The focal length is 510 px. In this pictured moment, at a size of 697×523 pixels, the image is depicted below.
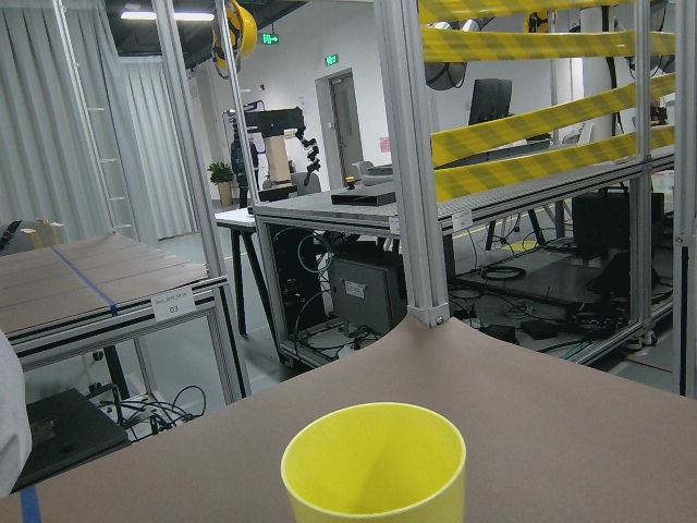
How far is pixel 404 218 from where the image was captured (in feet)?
1.740

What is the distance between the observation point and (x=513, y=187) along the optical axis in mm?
1636

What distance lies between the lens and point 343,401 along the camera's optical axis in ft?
1.433

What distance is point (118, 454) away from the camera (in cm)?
40.4

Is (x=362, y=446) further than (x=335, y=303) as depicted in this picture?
No

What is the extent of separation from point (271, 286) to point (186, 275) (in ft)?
4.640

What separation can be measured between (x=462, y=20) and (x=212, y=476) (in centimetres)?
143.9

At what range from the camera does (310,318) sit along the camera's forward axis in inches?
106.89

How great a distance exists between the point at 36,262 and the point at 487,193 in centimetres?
147.6

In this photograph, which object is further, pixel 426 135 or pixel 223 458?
pixel 426 135

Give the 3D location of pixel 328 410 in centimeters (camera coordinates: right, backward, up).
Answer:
(-1.7, -42.7, -12.4)

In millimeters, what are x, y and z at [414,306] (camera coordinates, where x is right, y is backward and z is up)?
(72, -555, -47)

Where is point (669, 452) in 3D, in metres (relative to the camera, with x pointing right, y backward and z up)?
(0.202, -0.317, -0.119)

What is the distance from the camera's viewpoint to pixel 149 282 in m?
1.110

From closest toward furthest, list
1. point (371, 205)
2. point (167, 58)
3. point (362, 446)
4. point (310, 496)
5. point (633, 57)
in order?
point (310, 496), point (362, 446), point (167, 58), point (371, 205), point (633, 57)

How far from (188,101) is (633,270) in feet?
6.500

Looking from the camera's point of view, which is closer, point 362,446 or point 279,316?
point 362,446

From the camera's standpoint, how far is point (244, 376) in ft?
3.757

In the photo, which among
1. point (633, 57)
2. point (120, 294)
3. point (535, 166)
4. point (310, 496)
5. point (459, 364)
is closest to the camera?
point (310, 496)

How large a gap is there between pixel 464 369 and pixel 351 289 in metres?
1.903

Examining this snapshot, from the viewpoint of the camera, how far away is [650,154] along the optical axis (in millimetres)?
2080

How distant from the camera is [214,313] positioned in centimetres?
107.9

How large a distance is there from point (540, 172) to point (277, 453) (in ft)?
5.213
